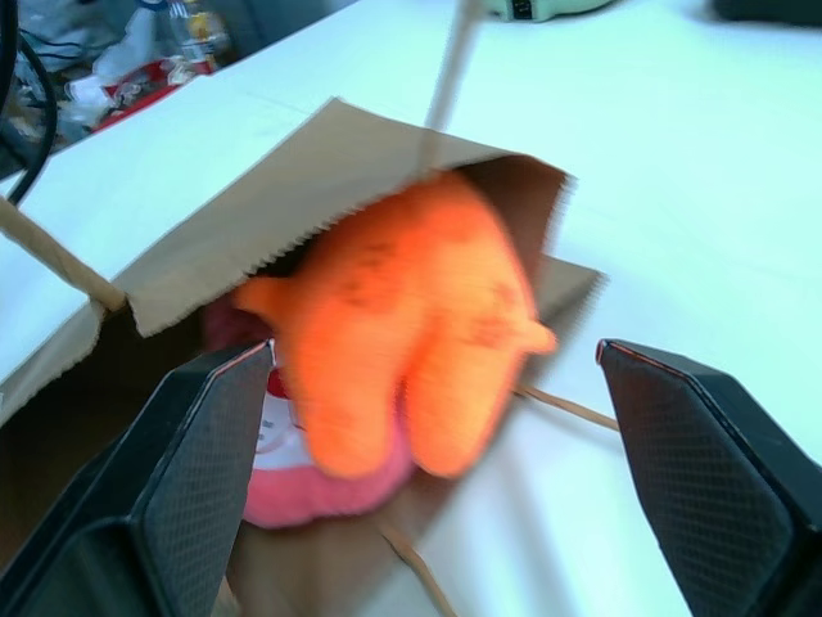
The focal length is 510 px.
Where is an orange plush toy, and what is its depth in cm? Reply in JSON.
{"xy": [409, 301], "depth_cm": 15.2}
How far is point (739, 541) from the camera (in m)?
0.062
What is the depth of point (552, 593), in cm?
16.0
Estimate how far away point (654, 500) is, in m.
0.082
